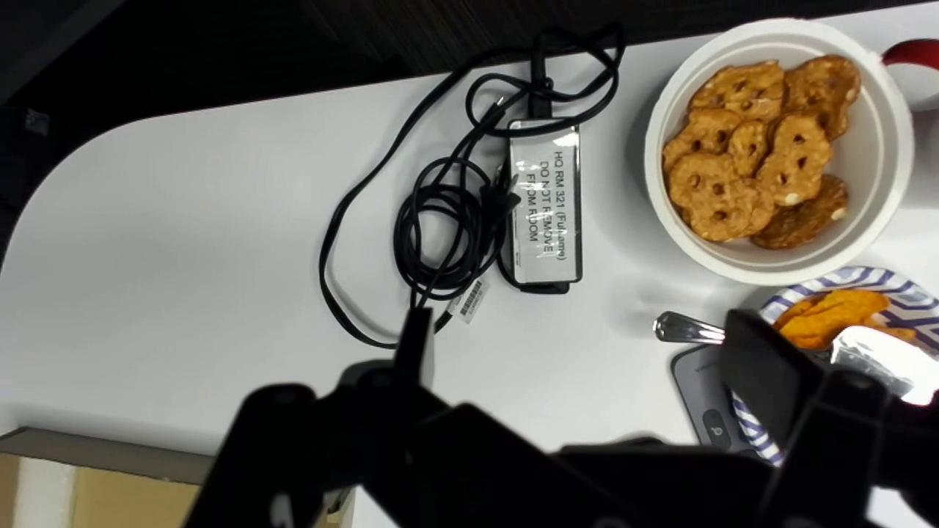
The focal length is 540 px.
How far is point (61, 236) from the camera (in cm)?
40.0
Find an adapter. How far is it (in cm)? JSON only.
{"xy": [543, 213], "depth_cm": 35.1}
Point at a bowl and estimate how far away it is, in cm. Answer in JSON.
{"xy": [877, 154], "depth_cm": 32.7}
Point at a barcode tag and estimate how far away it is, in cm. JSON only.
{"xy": [472, 301], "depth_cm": 38.4}
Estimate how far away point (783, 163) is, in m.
0.344
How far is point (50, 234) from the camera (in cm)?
40.0
